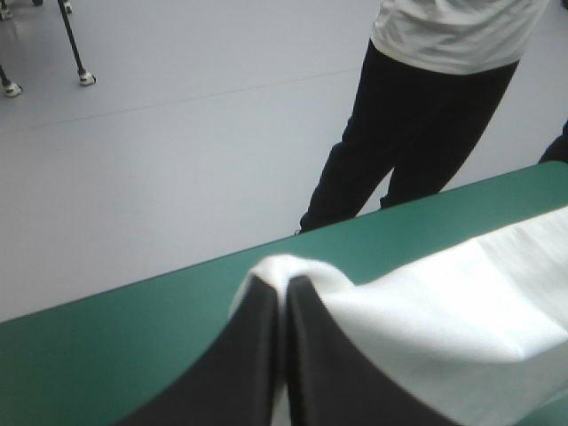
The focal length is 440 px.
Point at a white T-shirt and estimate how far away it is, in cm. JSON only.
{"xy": [442, 35], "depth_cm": 69.8}
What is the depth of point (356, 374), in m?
0.072
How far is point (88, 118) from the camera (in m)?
2.044
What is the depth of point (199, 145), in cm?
191.4
